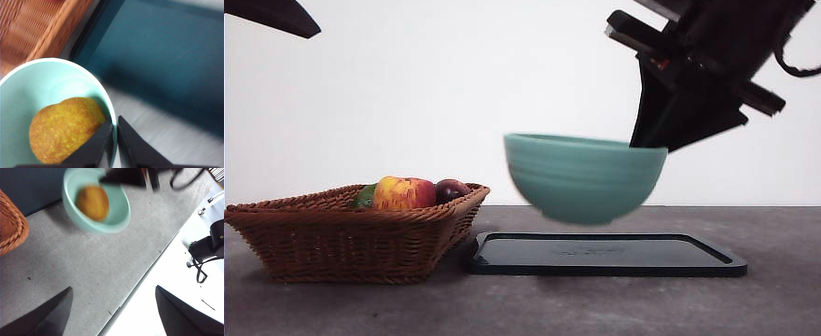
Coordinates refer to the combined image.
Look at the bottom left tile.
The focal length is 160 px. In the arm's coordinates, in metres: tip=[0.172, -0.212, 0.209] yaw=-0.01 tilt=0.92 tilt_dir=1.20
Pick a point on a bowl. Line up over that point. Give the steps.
Bowl: pixel (119, 220)
Going straight down, the gripper lands at: (69, 316)
Error right in the picture ≈ 0.061 m
Error up in the picture ≈ 0.172 m
Picture right, in the arm's axes = (cos(yaw), sin(yaw)) = (cos(-0.01), sin(-0.01)) = (1.000, -0.010)
Picture up, in the arm's axes = (-sin(yaw), cos(yaw)) = (0.010, 1.000)
Move = error right · picture right + error up · picture up = 0.061 · (1.000, -0.010) + 0.172 · (0.010, 1.000) = (0.063, 0.171) m
New position = tip + move = (0.172, -0.212) + (0.063, 0.171) = (0.235, -0.041) m
Distance to move = √(0.063² + 0.171²) = 0.182 m
Lined up to begin with (within 0.02 m)? 0.182 ≥ 0.02, so no
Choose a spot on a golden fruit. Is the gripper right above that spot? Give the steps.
Golden fruit: pixel (92, 203)
Going straight down, the gripper lands at: (69, 316)
Error right in the picture ≈ 0.002 m
Error up in the picture ≈ 0.187 m
Picture right, in the arm's axes = (cos(yaw), sin(yaw)) = (cos(-0.01), sin(-0.01)) = (1.000, -0.010)
Picture up, in the arm's axes = (-sin(yaw), cos(yaw)) = (0.010, 1.000)
Move = error right · picture right + error up · picture up = 0.002 · (1.000, -0.010) + 0.187 · (0.010, 1.000) = (0.004, 0.187) m
New position = tip + move = (0.172, -0.212) + (0.004, 0.187) = (0.176, -0.025) m
Distance to move = √(0.004² + 0.187²) = 0.187 m
Lined up (within 0.02 m)? 0.187 ≥ 0.02, so no
